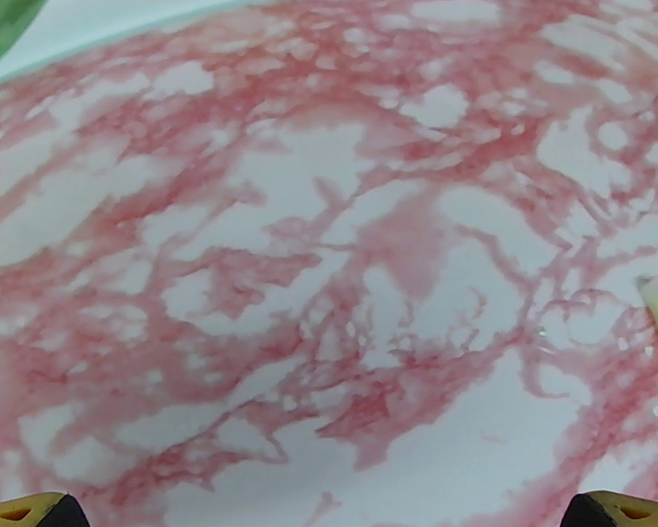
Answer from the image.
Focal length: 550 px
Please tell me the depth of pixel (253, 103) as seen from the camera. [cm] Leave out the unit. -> 37.4
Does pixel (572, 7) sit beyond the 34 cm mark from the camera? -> yes
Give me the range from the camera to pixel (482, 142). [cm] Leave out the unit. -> 35.4
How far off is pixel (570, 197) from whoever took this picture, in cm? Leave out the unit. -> 33.2
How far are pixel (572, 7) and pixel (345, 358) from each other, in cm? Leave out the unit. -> 40.8
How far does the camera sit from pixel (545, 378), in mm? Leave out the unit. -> 273
